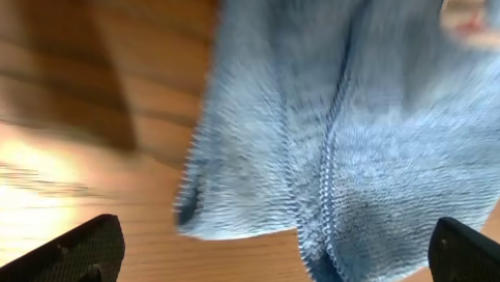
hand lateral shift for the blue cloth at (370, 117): Right: 3.6 centimeters.
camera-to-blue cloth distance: 12.2 centimeters.
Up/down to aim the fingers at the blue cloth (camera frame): Up.
